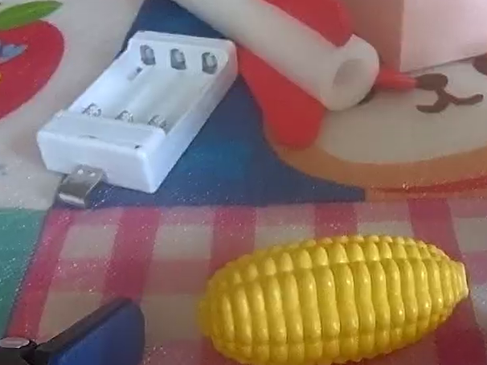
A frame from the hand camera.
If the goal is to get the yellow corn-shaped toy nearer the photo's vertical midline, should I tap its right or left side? right
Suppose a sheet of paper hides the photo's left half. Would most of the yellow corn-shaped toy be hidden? no
